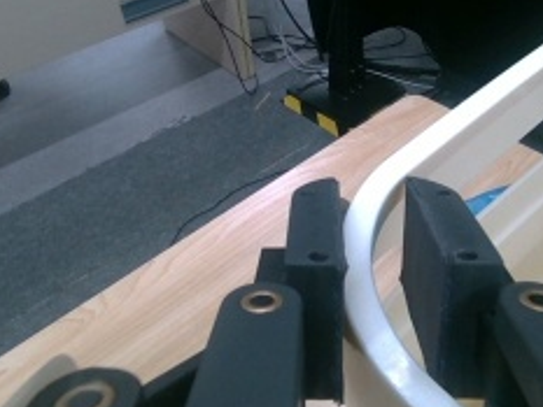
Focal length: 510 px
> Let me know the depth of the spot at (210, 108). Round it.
1.7 metres.
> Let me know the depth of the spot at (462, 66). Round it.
1.5 metres.
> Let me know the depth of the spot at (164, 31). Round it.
2.1 metres.
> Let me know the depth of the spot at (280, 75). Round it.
1.8 metres.
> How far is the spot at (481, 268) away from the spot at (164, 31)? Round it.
2.2 metres.
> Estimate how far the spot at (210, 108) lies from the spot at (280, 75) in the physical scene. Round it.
0.3 metres.
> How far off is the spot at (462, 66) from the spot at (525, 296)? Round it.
1.6 metres.
